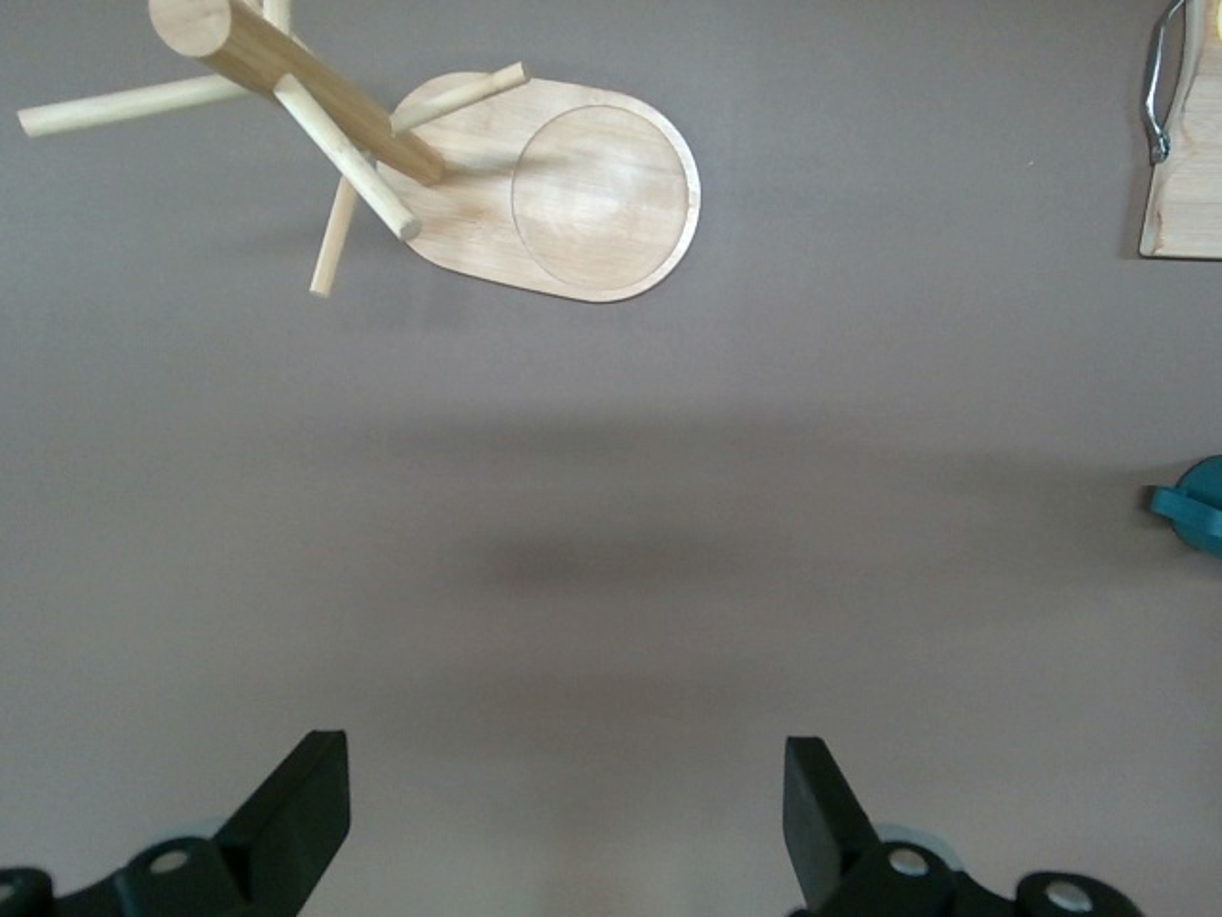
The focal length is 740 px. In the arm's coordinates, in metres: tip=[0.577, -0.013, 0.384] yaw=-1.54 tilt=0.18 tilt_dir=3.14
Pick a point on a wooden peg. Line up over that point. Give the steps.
Wooden peg: pixel (226, 37)
Where the gripper would land: (605, 410)
Offset right in the picture ≈ -0.104 m
Offset up in the picture ≈ 0.172 m
Picture right, in the arm's axes = (cos(yaw), sin(yaw)) = (cos(-1.54), sin(-1.54)) = (0.031, -1.000)
Picture up, in the arm's axes = (-sin(yaw), cos(yaw)) = (1.000, 0.031)
Move = offset right * picture right + offset up * picture up = -0.104 * (0.031, -1.000) + 0.172 * (1.000, 0.031) = (0.169, 0.109) m
New position = tip + move = (0.577, -0.013) + (0.169, 0.109) = (0.746, 0.096) m
Length of the move = sqrt(0.169^2 + 0.109^2) = 0.201 m
Already lined up (within 0.02 m)? 0.201 >= 0.02, so no
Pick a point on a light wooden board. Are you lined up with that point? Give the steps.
Light wooden board: pixel (566, 195)
Where the gripper would land: (605, 410)
Offset right in the picture ≈ -0.022 m
Offset up in the picture ≈ 0.148 m
Picture right, in the arm's axes = (cos(yaw), sin(yaw)) = (cos(-1.54), sin(-1.54)) = (0.031, -1.000)
Picture up, in the arm's axes = (-sin(yaw), cos(yaw)) = (1.000, 0.031)
Move = offset right * picture right + offset up * picture up = -0.022 * (0.031, -1.000) + 0.148 * (1.000, 0.031) = (0.147, 0.027) m
New position = tip + move = (0.577, -0.013) + (0.147, 0.027) = (0.724, 0.014) m
Length of the move = sqrt(0.147^2 + 0.027^2) = 0.149 m
Lined up (within 0.02 m)? 0.149 >= 0.02, so no
